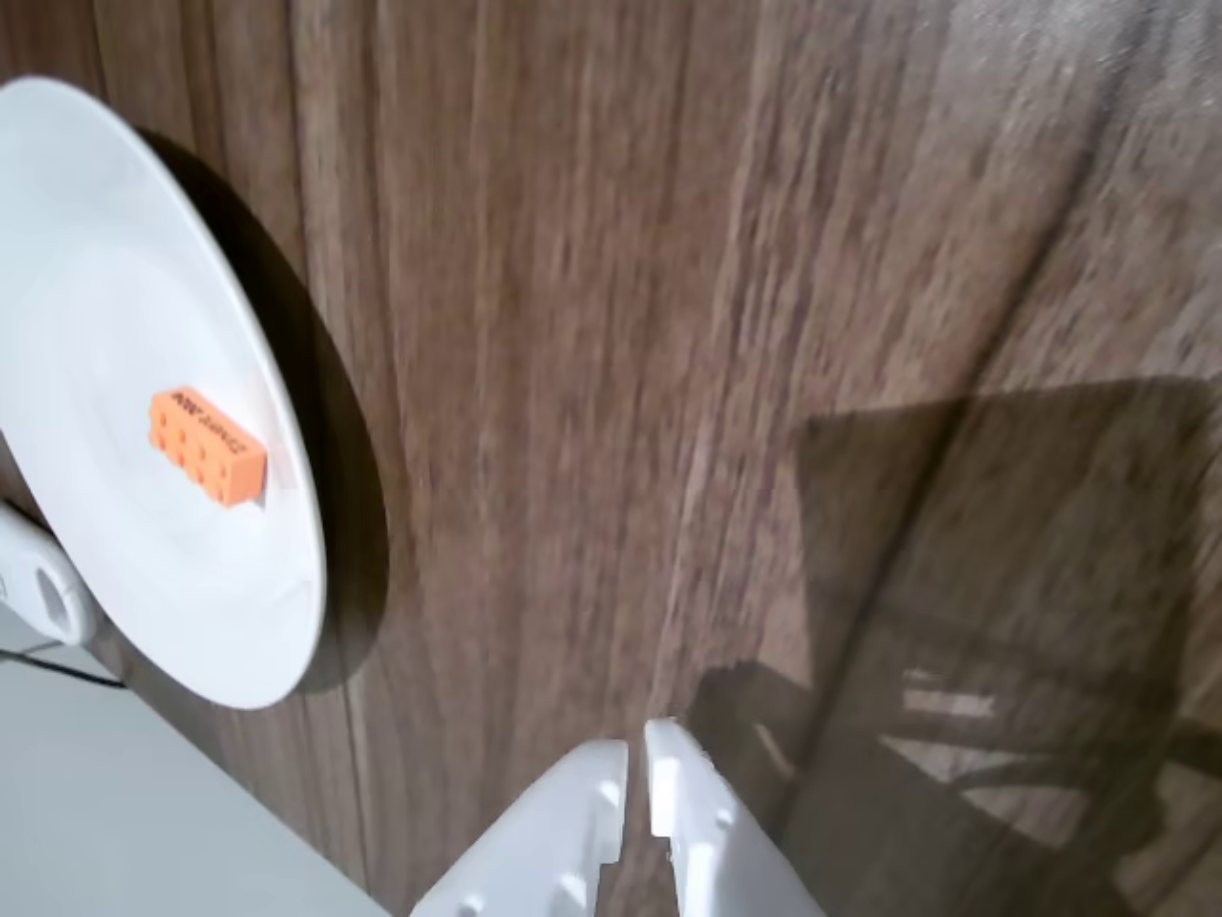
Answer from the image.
Compared with 38mm, is the orange brick at pixel (201, 440) wider? (yes/no)

No

Which way should someone move the orange brick at pixel (201, 440) so it appears centred left-to-right in the photo, with the camera unchanged?

Right

camera frame: the location of the orange brick at pixel (201, 440) relative to the plate at pixel (125, 306), as left/right, up/down, forward/back distances? (in mm) Roughly is fine.

35mm to the right, then 44mm down, then 21mm back

